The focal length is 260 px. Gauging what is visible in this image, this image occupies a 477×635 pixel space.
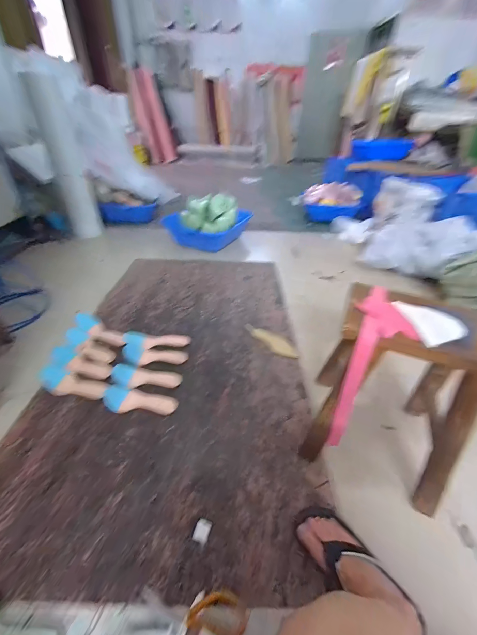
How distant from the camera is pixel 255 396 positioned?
0.88 meters

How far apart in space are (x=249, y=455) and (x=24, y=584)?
52.0 centimetres

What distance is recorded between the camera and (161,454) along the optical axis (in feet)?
2.35

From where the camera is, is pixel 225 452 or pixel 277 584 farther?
pixel 225 452

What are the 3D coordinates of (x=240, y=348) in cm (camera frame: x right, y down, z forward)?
(0.8, 12.5, 104.2)

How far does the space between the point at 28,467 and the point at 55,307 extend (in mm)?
770

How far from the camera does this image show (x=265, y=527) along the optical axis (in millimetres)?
596

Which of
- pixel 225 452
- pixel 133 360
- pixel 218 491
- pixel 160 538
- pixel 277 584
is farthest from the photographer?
pixel 133 360

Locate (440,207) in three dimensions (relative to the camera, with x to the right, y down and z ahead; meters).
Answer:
(1.437, -0.781, 1.840)

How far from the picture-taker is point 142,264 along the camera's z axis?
1507 millimetres

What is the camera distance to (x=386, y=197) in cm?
197.2

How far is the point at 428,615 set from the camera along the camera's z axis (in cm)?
49.6

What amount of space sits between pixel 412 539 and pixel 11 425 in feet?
3.69

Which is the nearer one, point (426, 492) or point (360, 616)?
point (360, 616)

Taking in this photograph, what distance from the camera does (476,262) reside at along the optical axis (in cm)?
108.1

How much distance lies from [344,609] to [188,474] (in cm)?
49.1

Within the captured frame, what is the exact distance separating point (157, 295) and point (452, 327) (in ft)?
3.86

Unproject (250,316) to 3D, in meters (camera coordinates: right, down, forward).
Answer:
(0.058, -0.002, 1.235)

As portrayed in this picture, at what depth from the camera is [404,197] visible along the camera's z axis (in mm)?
1882

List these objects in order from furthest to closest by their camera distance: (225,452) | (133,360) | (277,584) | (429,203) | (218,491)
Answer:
(429,203)
(133,360)
(225,452)
(218,491)
(277,584)

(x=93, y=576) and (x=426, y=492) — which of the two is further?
(x=426, y=492)

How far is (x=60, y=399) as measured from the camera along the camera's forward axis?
84.4 cm

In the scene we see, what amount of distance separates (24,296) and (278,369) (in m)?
1.25
